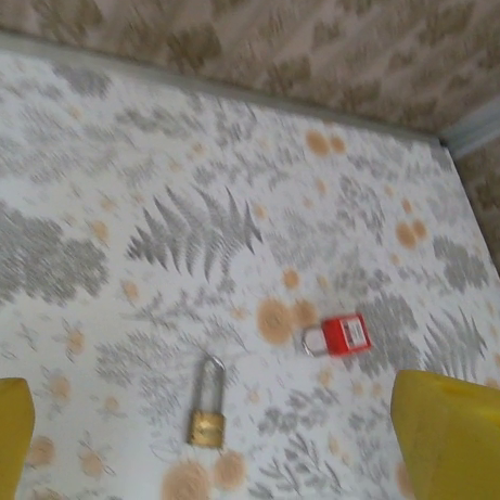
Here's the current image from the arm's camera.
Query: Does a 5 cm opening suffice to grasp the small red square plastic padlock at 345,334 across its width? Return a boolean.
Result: true
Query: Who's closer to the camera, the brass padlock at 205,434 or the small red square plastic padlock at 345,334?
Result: the brass padlock
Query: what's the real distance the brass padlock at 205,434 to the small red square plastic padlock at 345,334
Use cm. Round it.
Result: approximately 19 cm
